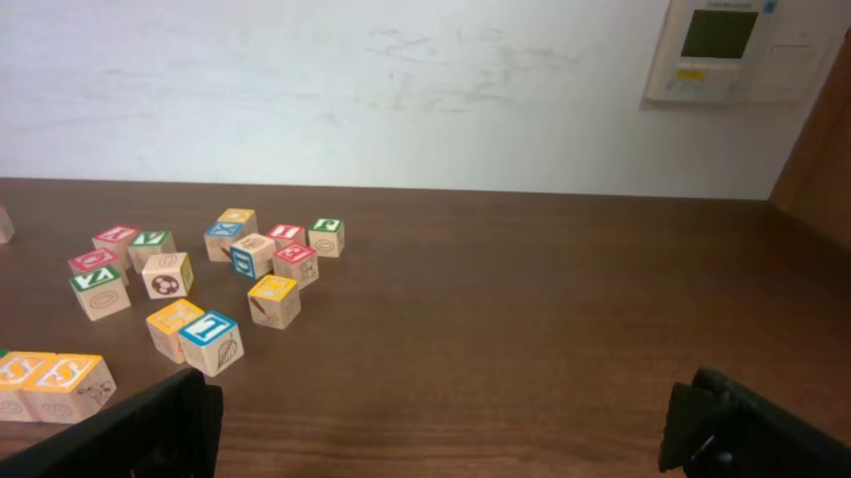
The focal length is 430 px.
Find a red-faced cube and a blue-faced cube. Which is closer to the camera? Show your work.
Red-faced cube: at (297, 264), depth: about 39.3 cm
Blue-faced cube: at (210, 343), depth: about 29.8 cm
Compare the depths: 29.8 < 39.3
Answer: blue-faced cube
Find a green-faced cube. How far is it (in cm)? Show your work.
Pixel: (326, 233)
Endpoints: (326, 219), (326, 256)
Size in the image = 256 - 219 = 37 px
Actual size: about 3.9 cm
Depth = focal length * actual size / size in the image = 430 * 3.9 / 37 = 45.3 cm
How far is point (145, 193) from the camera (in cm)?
57.6
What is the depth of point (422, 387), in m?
0.31
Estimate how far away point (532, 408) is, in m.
0.30
